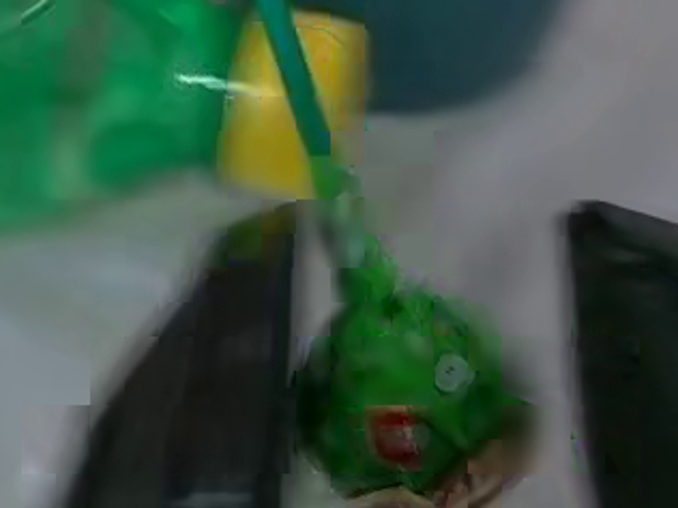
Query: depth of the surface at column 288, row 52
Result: 9.0 centimetres
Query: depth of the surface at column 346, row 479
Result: 8.8 centimetres
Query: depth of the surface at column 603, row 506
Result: 8.4 centimetres
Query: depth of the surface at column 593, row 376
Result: 8.2 centimetres
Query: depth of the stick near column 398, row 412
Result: 8.5 centimetres
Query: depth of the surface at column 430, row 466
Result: 8.7 centimetres
